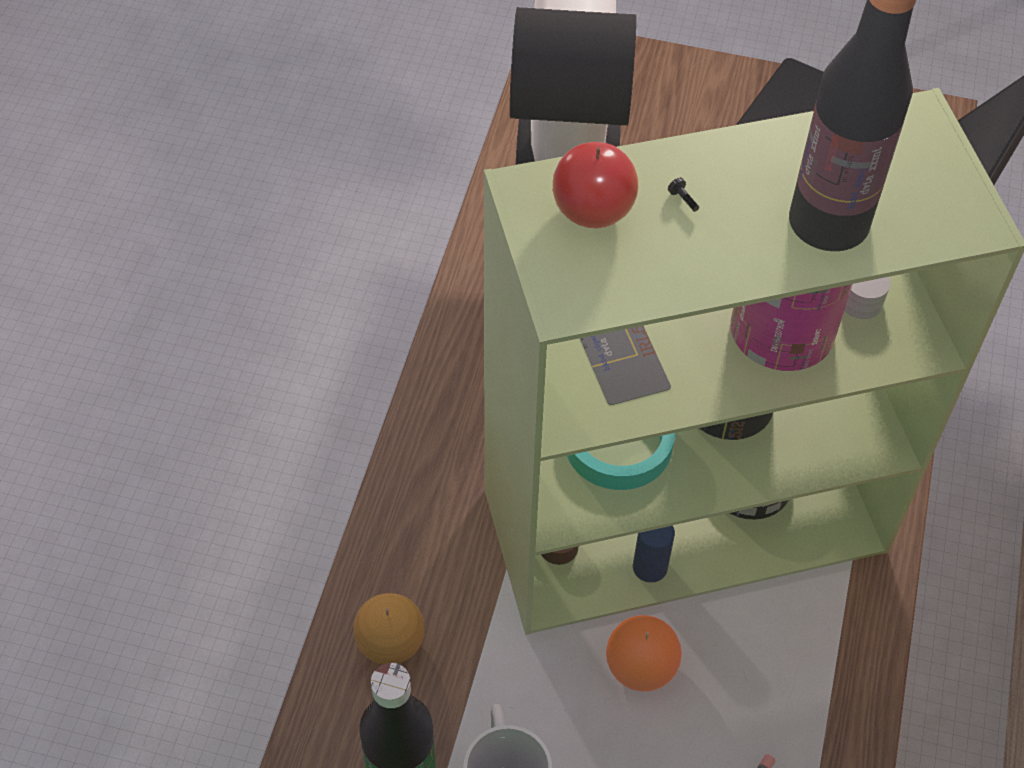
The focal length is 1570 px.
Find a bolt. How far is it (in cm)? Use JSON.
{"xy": [680, 190], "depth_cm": 115.6}
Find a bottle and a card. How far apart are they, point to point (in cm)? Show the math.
Bottle: at (396, 723), depth ≈ 123.7 cm
Card: at (625, 364), depth ≈ 126.9 cm
Offset across the image ≈ 33.6 cm
Depth offset = 126.9 - 123.7 = 3.2 cm
Straight-line distance = sqrt(offset across the image^2 + depth offset^2) = sqrt(33.6^2 + 3.2^2) = 33.8 cm
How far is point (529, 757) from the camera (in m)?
1.346
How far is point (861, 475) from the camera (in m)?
1.396
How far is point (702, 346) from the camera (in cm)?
128.1
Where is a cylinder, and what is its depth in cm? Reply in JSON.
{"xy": [653, 554], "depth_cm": 145.9}
